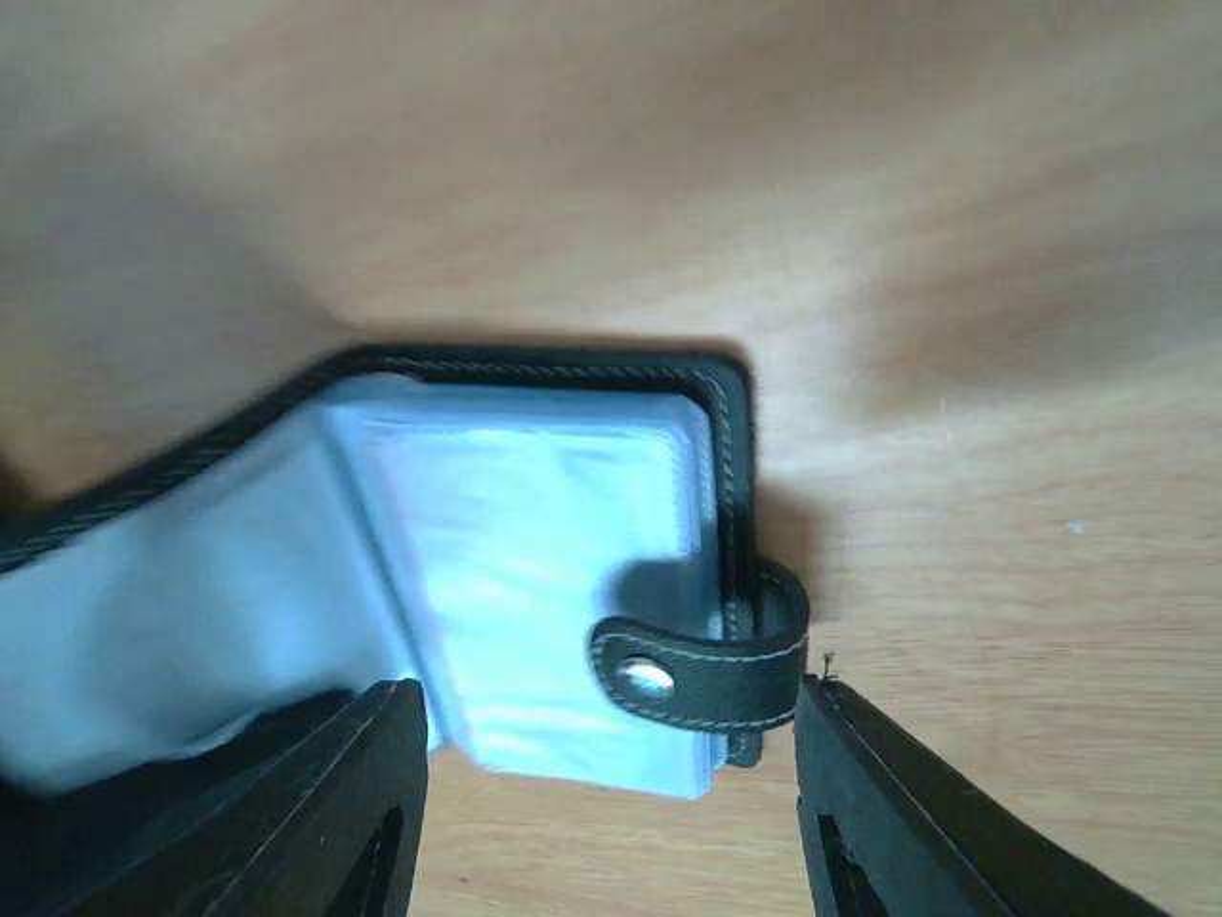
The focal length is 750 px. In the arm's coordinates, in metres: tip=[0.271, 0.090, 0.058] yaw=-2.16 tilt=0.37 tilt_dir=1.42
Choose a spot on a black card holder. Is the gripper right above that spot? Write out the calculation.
Black card holder: pixel (732, 686)
Where the gripper would land: (683, 544)
Gap right in the picture ~ 0.013 m
Gap up in the picture ~ -0.018 m
Picture right, in the arm's axes = (cos(yaw), sin(yaw)) = (cos(-2.16), sin(-2.16)) = (-0.556, -0.831)
Picture up, in the arm's axes = (-sin(yaw), cos(yaw)) = (0.831, -0.556)
Move = gap right * picture right + gap up * picture up = 0.013 * (-0.556, -0.831) + (-0.018) * (0.831, -0.556) = (-0.022, -0.001) m
New position = tip + move = (0.271, 0.090) + (-0.022, -0.001) = (0.249, 0.089) m
Length of the move = sqrt((-0.022)**2 + (-0.001)**2) = 0.022 m
Lined up (within 0.02 m)? 0.022 >= 0.02, so no
